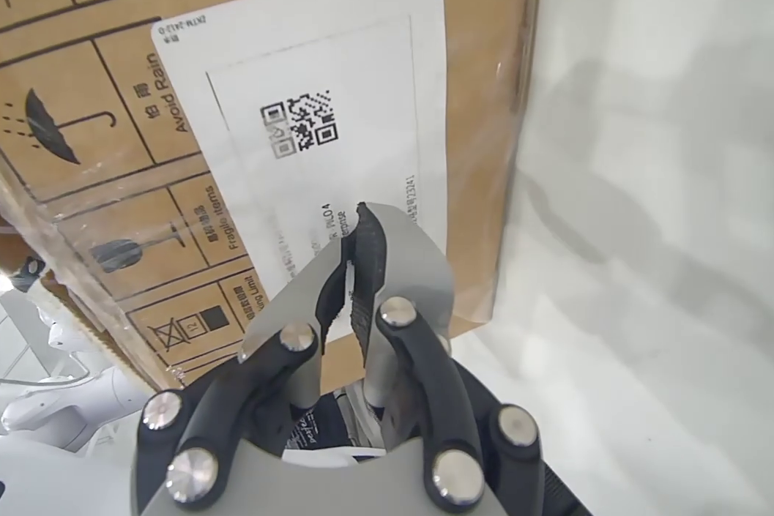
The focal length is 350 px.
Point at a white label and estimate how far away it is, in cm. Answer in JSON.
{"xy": [312, 94], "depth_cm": 9.4}
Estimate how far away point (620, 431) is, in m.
0.12
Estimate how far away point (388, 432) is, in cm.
8.4
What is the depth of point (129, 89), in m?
0.08
